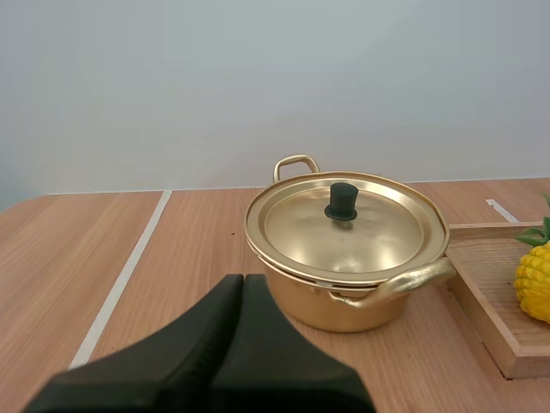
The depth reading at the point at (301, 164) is 19.0in.
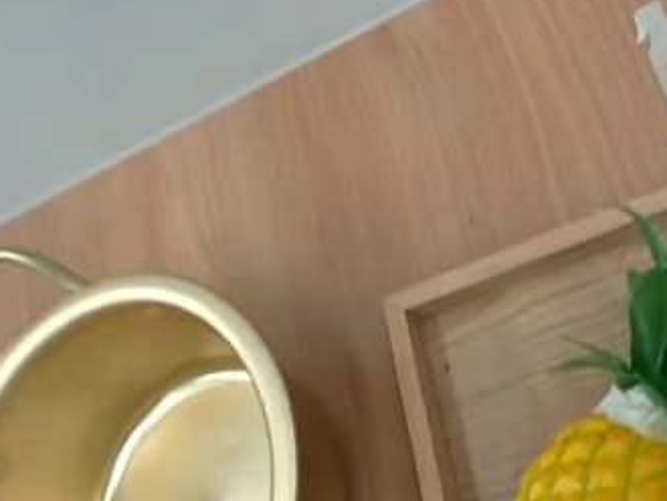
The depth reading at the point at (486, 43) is 13.8in.
